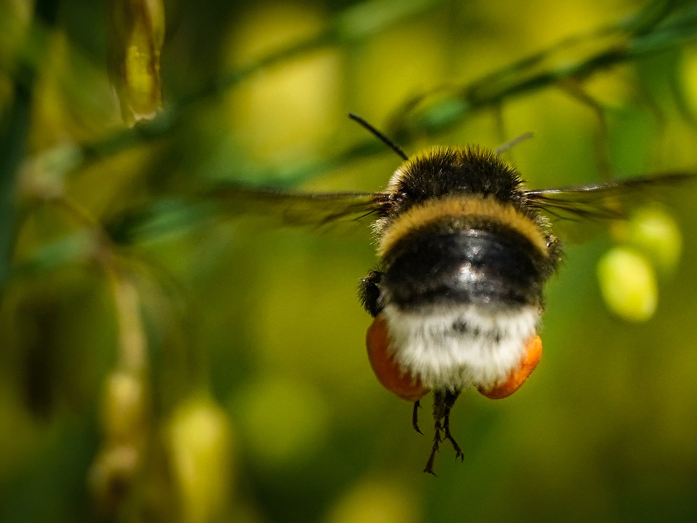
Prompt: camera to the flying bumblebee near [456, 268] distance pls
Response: 3.1 inches, roughly.

